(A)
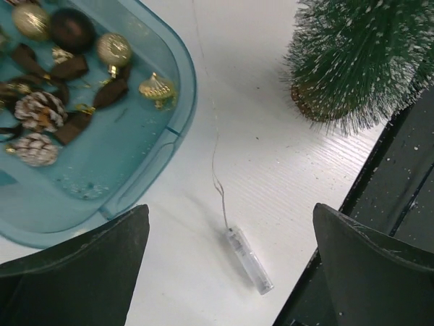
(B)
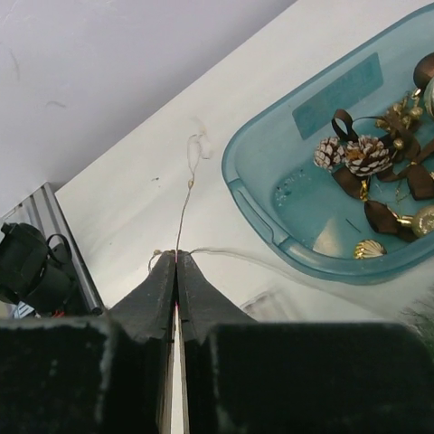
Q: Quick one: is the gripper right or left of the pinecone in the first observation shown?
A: Right
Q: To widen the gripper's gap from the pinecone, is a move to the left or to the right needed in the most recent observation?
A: Left
